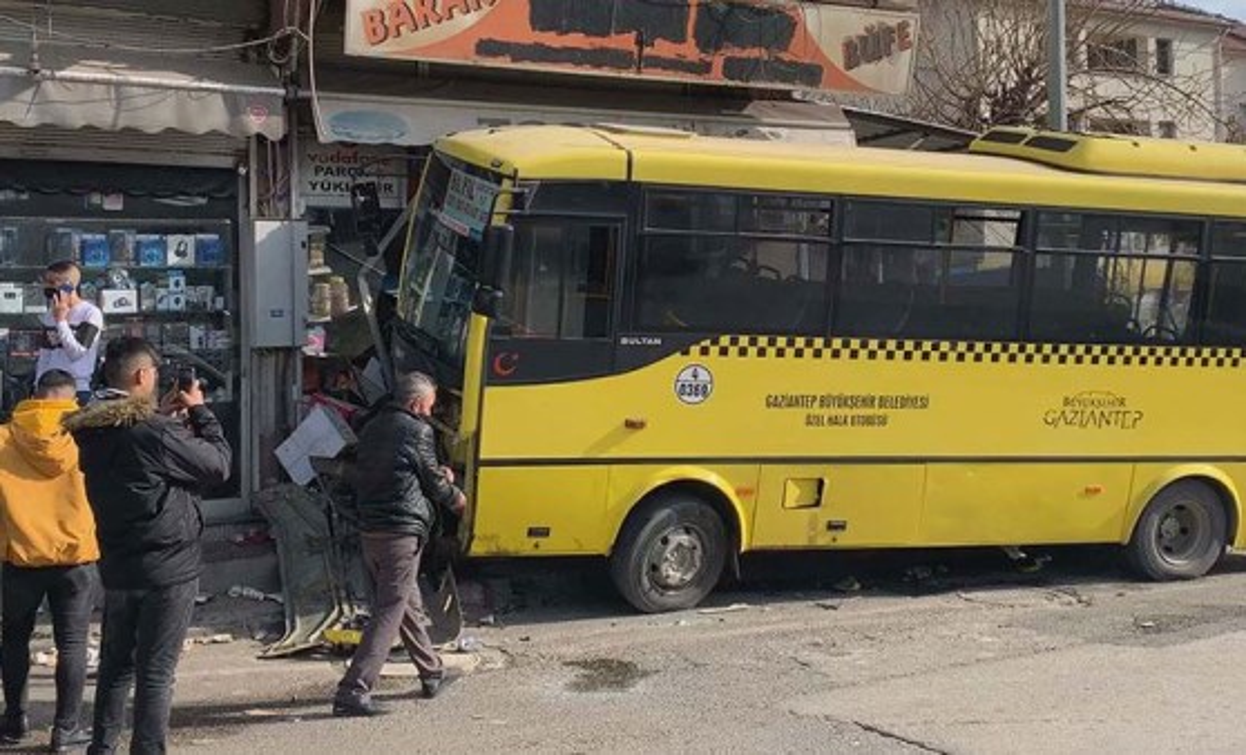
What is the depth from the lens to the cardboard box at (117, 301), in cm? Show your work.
Edges: (100, 301), (138, 301)
Real size parallel to the image plane ≈ 28.0 cm
Apparent size = 138 − 100 = 38 px
Focal length ≈ 1320 px
Depth = focal length × real size ÷ apparent size = 1320 × 28.0 ÷ 38 = 972.6 cm
